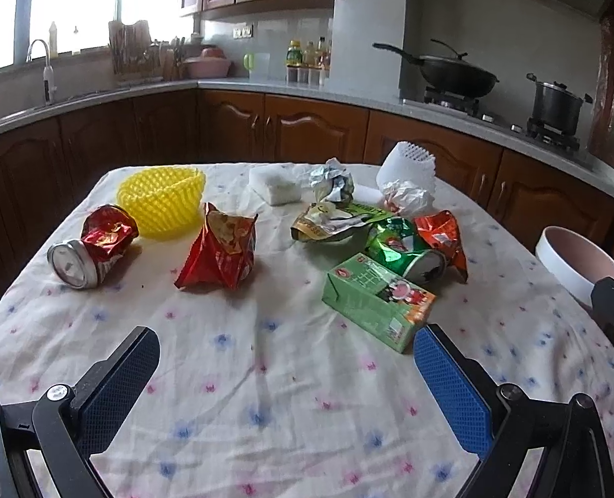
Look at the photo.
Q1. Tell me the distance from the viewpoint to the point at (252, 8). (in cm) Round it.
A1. about 139 centimetres

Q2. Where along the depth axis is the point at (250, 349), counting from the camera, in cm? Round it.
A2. about 22 centimetres

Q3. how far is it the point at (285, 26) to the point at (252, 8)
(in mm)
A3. about 232 millimetres

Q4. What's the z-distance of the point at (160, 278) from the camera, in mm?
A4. about 267 millimetres

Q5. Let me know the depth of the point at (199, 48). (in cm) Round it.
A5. about 164 centimetres

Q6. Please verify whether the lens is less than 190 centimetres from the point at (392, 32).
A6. yes

